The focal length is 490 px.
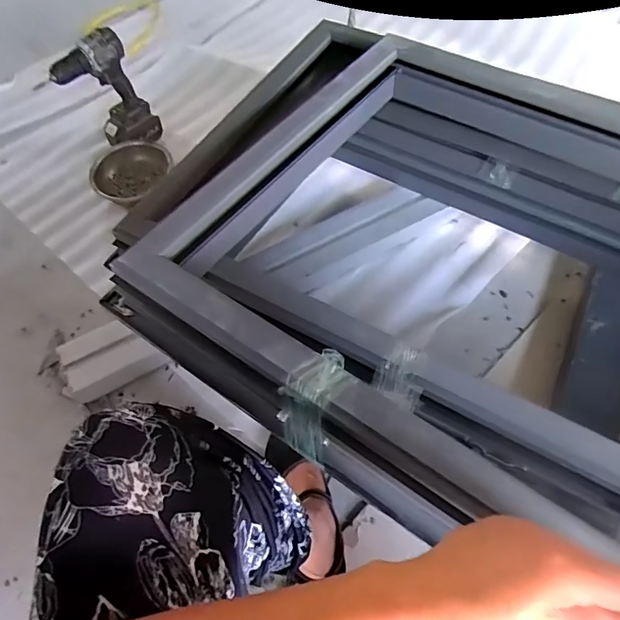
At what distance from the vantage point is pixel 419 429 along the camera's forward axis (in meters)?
0.378

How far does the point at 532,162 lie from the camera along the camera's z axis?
0.806 meters

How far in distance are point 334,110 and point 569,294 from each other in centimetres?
61.6

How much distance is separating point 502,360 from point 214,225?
59.6 cm

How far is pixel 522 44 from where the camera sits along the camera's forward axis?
1.243m

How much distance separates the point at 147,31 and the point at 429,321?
1119 millimetres

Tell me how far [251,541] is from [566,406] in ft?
1.853

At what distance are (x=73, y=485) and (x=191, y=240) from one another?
11.04 inches

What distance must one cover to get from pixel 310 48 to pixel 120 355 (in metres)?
0.606

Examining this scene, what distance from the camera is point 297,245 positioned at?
3.099ft

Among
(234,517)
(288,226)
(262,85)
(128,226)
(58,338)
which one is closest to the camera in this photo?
(234,517)

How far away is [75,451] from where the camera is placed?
323 mm

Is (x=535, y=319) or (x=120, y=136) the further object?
(x=120, y=136)

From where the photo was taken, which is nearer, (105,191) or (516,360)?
(516,360)

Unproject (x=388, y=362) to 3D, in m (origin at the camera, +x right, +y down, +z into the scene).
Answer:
(0.080, 0.053, 0.495)

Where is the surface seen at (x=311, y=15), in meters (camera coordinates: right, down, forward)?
(0.004, -0.776, 1.289)

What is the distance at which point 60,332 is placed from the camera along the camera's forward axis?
93.0cm

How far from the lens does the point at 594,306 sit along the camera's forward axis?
2.790 ft

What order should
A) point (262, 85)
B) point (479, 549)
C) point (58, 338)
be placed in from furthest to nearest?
point (58, 338) > point (262, 85) > point (479, 549)

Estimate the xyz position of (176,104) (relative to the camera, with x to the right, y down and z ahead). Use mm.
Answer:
(-327, -504, 1198)

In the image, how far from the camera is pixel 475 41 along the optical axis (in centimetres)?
125.2

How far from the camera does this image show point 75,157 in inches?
46.16

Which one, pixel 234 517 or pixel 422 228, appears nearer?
pixel 234 517
